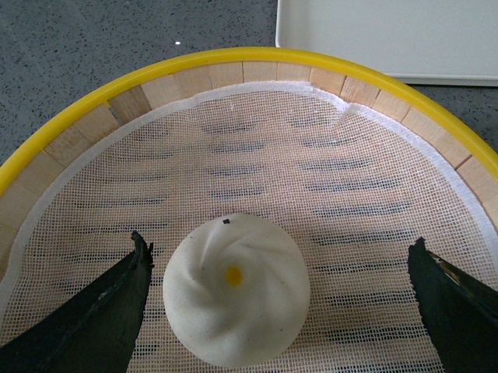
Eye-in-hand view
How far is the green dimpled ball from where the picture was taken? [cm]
Green dimpled ball not visible.
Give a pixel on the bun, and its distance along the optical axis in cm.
<278, 243>, 11.6 cm
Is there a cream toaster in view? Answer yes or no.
No.
